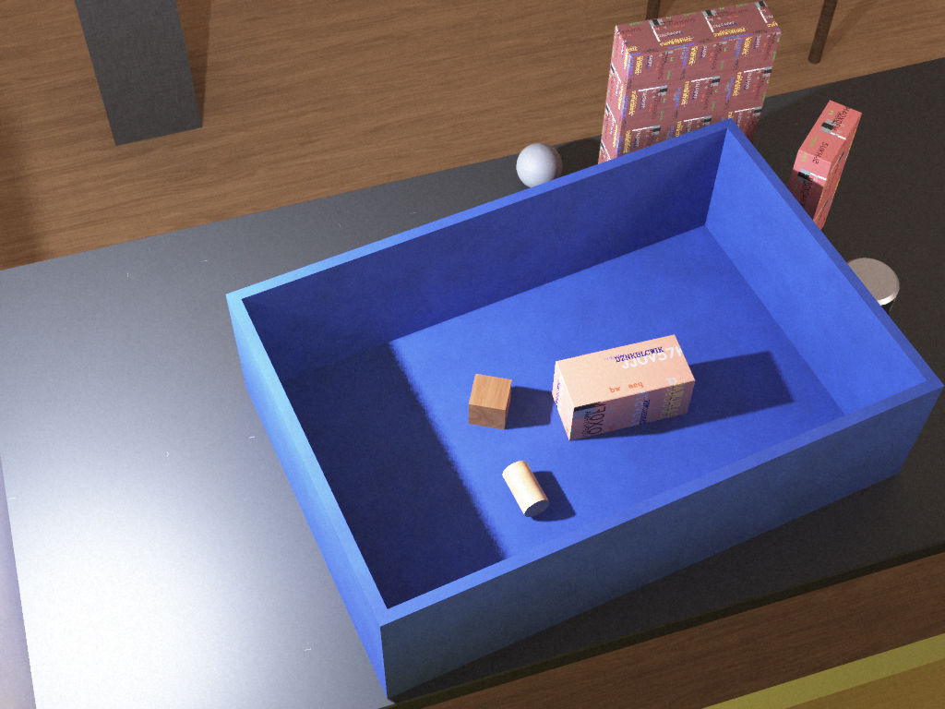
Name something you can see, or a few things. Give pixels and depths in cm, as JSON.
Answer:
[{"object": "cylinder", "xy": [525, 488], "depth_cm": 144.4}, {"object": "cube", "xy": [489, 402], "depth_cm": 149.1}]

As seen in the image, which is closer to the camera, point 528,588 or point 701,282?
point 528,588

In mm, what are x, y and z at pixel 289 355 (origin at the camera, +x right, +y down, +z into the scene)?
(-201, 2, 1519)

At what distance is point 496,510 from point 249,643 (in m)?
0.29

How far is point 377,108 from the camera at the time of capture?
3.05 meters

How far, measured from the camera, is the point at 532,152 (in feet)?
5.53

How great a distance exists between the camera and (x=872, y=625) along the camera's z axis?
2.36 m

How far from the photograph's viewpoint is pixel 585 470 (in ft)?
4.89

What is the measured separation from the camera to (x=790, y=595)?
1436 millimetres

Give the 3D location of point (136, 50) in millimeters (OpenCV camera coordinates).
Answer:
(-676, -611, 2786)

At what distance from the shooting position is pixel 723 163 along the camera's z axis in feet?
5.23

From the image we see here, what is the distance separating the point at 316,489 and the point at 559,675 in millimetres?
1137

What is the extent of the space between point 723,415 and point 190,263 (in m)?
0.65

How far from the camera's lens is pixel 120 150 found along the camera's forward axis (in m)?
2.97

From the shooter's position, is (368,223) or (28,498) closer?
(28,498)

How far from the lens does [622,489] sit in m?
1.48

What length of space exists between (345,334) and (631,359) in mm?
316

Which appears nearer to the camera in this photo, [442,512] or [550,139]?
[442,512]
